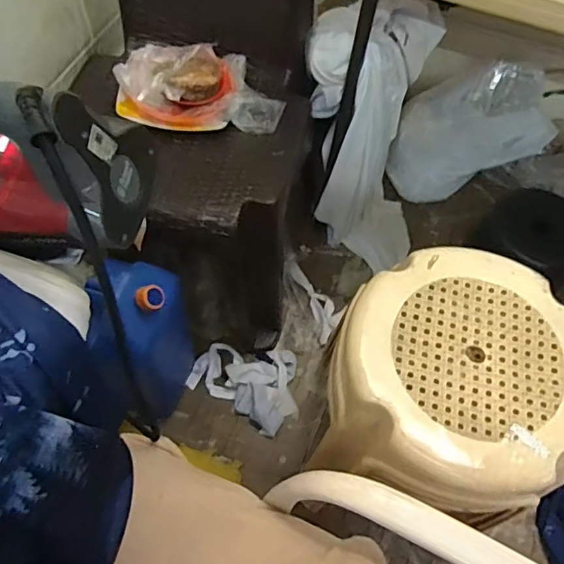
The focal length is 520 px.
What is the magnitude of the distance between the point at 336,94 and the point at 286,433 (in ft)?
2.24

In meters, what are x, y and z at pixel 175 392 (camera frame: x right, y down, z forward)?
(-0.216, 0.225, 1.054)

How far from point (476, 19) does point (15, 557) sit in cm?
125.7

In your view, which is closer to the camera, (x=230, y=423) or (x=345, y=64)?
(x=345, y=64)

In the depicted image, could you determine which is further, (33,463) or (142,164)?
(142,164)

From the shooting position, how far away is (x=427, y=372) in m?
0.63

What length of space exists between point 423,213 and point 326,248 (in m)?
0.28

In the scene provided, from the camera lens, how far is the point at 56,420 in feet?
1.25

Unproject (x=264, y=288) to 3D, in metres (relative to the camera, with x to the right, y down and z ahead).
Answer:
(-0.033, 0.012, 0.975)

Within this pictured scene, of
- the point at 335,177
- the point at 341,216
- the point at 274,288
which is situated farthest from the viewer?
the point at 341,216

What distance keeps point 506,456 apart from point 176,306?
1.818 ft

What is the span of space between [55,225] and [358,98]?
69.0 cm

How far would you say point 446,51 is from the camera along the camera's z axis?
1207 mm

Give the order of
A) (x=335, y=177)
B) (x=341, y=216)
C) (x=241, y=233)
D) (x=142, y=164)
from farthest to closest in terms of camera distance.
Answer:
(x=341, y=216) > (x=335, y=177) > (x=241, y=233) > (x=142, y=164)

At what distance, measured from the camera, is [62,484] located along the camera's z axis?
397 millimetres

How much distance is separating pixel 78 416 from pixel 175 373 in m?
0.61

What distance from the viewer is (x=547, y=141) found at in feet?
4.20

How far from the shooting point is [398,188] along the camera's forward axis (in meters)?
1.35

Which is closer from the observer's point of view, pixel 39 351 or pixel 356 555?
pixel 39 351

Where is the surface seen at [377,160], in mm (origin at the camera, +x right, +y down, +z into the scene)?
(207, -264, 1123)

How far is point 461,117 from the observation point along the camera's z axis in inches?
48.96

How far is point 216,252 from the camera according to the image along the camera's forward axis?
2.844 ft

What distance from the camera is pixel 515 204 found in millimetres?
1250
